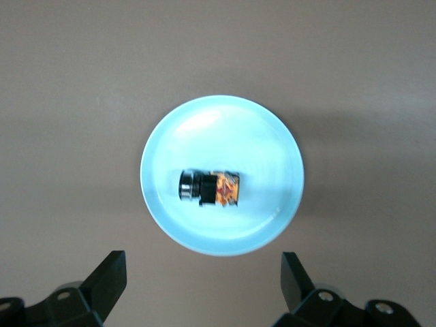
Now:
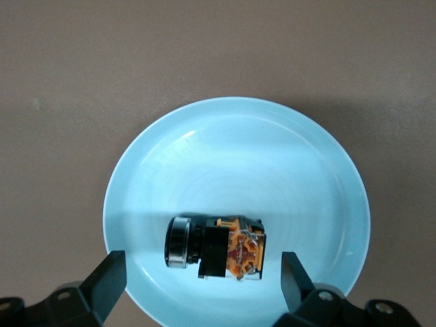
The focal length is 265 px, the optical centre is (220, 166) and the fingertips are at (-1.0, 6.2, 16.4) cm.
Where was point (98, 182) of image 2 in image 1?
[136, 149]
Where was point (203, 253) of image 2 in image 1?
[202, 190]
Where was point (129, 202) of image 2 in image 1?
[155, 162]
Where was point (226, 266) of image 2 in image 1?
[215, 197]
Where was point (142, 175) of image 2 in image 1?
[164, 145]
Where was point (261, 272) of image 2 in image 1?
[237, 201]
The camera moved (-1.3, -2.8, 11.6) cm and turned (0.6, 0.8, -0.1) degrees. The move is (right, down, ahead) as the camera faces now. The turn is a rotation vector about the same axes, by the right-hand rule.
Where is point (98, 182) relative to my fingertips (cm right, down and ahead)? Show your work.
Same point in image 1: (136, 149)
Lens distortion: small
Without the rotation = (136, 149) rotated by (-0.6, -0.8, 0.1) degrees = (132, 152)
Disparity in x = 132 − 98 = 34 px
Pixels from centre = 132 − 220 = -88 px
Depth = (focal length × move right − pixels from centre × move ahead) / disparity = (265 × (-1.3) − (-88) × 11.6) / 34 = (-344.5 − (-1020.8)) / 34 = 676.3 / 34 = 19.9 cm
Right of the camera = (x − centre x) × depth / focal length = (98 − 220) × 19.9 / 265 = -9.2 cm
Down from the camera = (y − centre y) × depth / focal length = (182 − 166) × 19.9 / 265 = 1.2 cm
Offset = (right, down, depth) − fingertips = (-9.2, 1.2, 19.9) − (-1.0, 6.2, 16.4) = (-8.2, -5.0, 3.5) cm
Would the fingertips close on that exact spot? no
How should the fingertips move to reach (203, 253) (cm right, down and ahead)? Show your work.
Same point in image 1: (202, 190)
Lens distortion: small
Without the rotation = (202, 190) rotated by (-0.6, -0.8, 0.1) degrees = (198, 193)
Disparity in y = 193 − 253 = -60 px
Pixels from centre = 193 − 166 = 27 px
Depth = (focal length × move down − pixels from centre × move ahead) / disparity = (265 × (-2.8) − 27 × 11.6) / (-60) = (-742 − 313.2) / (-60) = -1055.2 / (-60) = 17.6 cm
Right of the camera = (x − centre x) × depth / focal length = (203 − 220) × 17.6 / 265 = -1.1 cm
Down from the camera = (y − centre y) × depth / focal length = (253 − 166) × 17.6 / 265 = 5.8 cm
Offset = (right, down, depth) − fingertips = (-1.1, 5.8, 17.6) − (-1.0, 6.2, 16.4) = (-0.1, -0.4, 1.2) cm
Would the fingertips close on that exact spot? maybe
